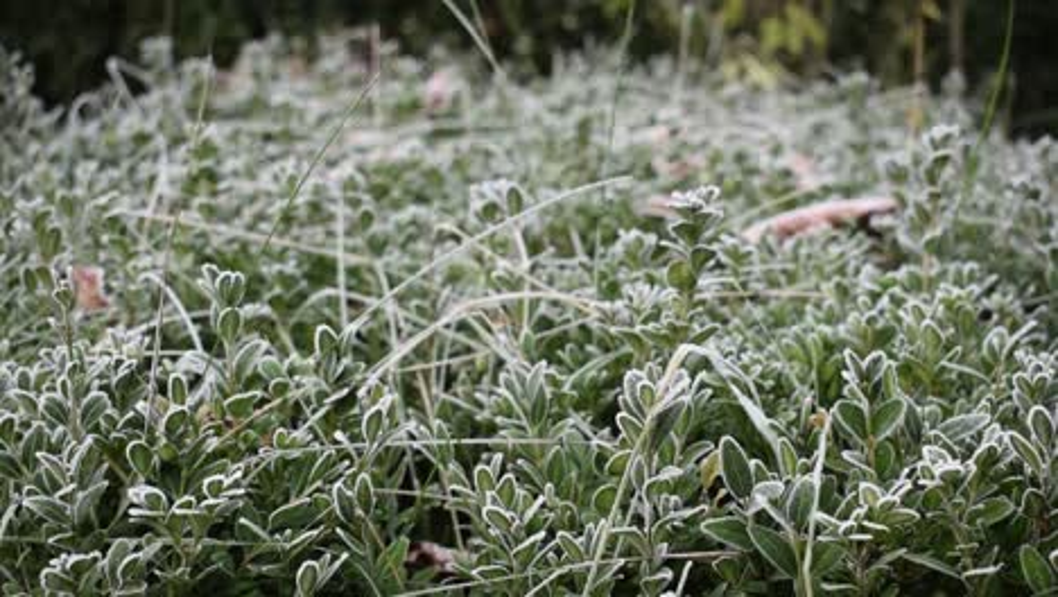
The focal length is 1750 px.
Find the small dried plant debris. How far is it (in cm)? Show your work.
Pixel: (821, 218)
Edges: (742, 234), (896, 202)
Size in pixels = sqrt((896 - 742)^2 + (234 - 202)^2) = 157 px
Actual size: about 7.0 cm
Distance from the camera = focal length * actual size / size in pixels = 1750 * 7.0 / 157 = 78.0 cm
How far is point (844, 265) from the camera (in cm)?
73.6
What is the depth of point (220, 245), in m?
0.740
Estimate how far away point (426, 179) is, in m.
0.851
